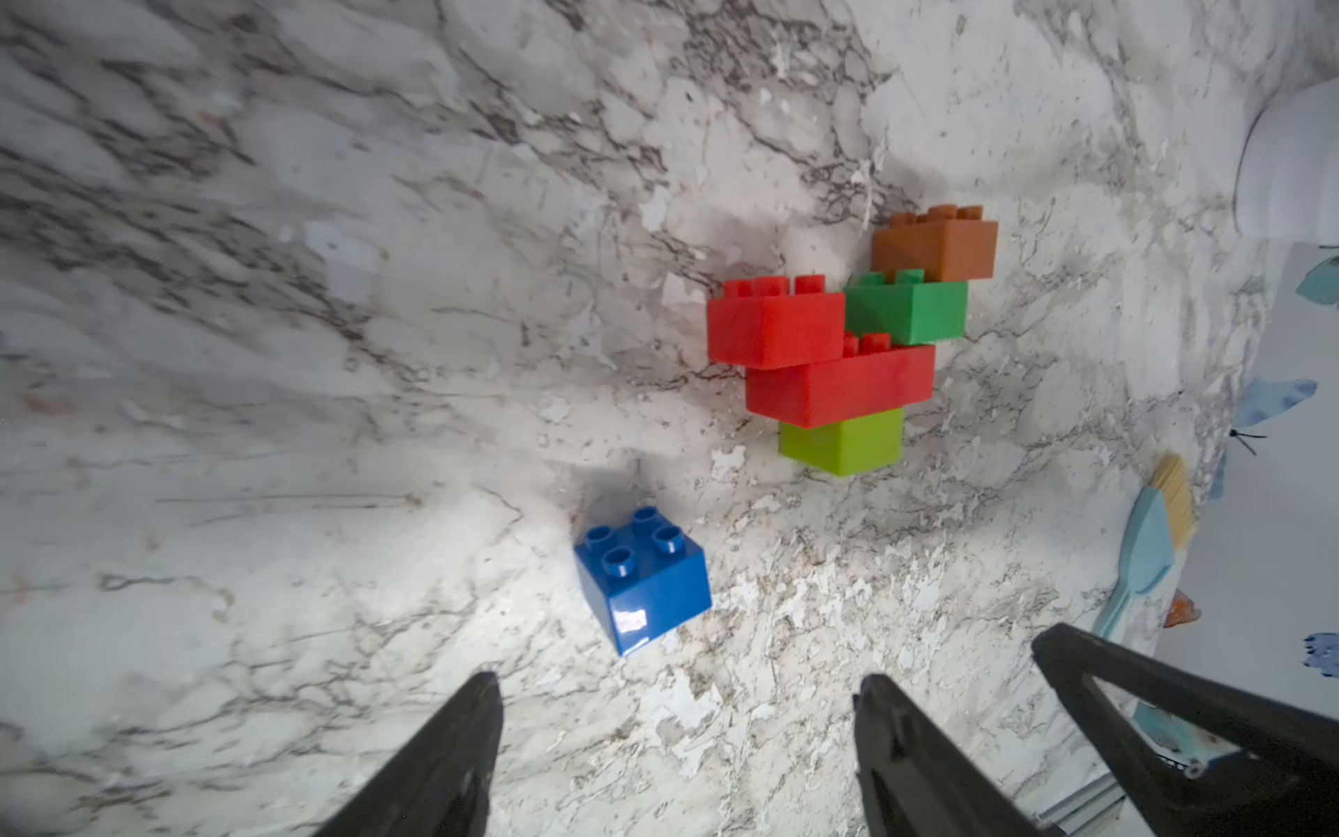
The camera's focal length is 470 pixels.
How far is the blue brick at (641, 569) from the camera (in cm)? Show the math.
Physical size ≈ 3.3 cm
Endpoints: (619, 527), (673, 628)
Size in pixels = sqrt((673 - 619)^2 + (628 - 527)^2) = 115 px
Distance = focal length * physical size / size in pixels = 470 * 3.3 / 115 = 13.5 cm
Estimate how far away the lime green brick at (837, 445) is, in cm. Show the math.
Physical size ≈ 4.3 cm
Endpoints: (781, 453), (902, 438)
Size in pixels = sqrt((902 - 781)^2 + (453 - 438)^2) = 122 px
Distance = focal length * physical size / size in pixels = 470 * 4.3 / 122 = 16.6 cm
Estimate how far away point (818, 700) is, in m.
0.23
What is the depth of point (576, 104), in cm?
12.7
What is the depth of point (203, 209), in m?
0.10
